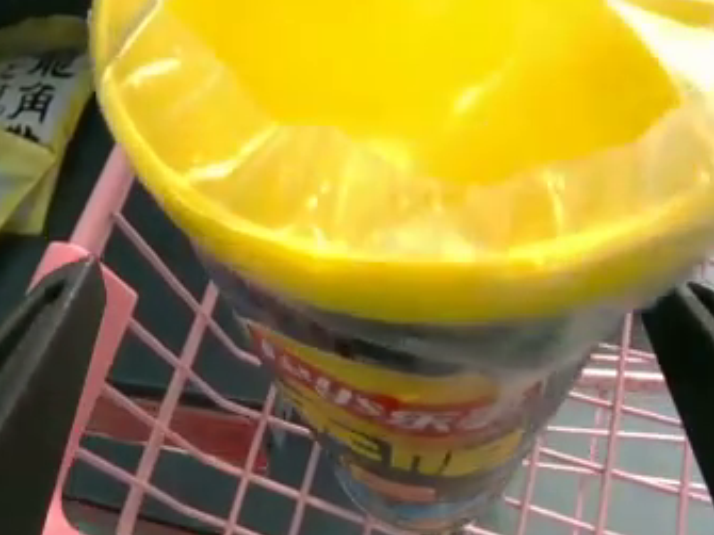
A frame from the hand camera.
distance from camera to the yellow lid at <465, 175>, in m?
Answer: 0.056 metres
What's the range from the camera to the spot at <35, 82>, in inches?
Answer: 20.1 inches
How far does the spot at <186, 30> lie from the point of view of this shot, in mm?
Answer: 62 millimetres
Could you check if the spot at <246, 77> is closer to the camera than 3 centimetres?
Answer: no
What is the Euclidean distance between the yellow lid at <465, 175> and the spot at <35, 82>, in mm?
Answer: 533 millimetres
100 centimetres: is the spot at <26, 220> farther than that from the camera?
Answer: no
